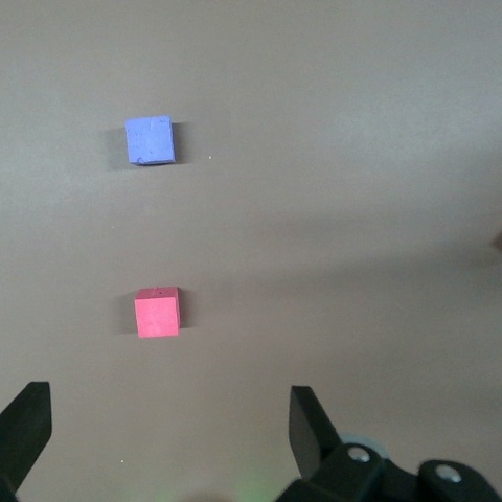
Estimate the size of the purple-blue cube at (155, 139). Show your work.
Physical size ≈ 6.8 cm
Edges: (125, 143), (175, 138)
Size in the image = √((175 - 125)² + (143 - 138)²) = 50 px
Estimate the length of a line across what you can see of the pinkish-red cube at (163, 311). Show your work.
Physical size ≈ 6.5 cm
Edges: (135, 313), (180, 311)
Size in the image = √((180 - 135)² + (313 - 311)²) = 45 px
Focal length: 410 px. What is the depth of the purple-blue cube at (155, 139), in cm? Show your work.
Distance = focal length · physical size / size in the image = 410 · 6.8 / 50 = 55.8 cm
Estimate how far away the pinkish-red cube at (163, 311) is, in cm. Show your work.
Distance = focal length · physical size / size in the image = 410 · 6.5 / 45 = 59.2 cm
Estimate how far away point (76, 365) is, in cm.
66.5
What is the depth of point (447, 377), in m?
0.673
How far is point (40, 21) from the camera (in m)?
0.576
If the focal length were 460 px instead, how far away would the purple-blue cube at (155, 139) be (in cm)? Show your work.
Distance = focal length · physical size / size in the image = 460 · 6.8 / 50 = 62.6 cm
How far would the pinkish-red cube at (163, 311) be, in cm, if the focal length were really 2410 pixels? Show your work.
Distance = focal length · physical size / size in the image = 2410 · 6.5 / 45 = 348.1 cm
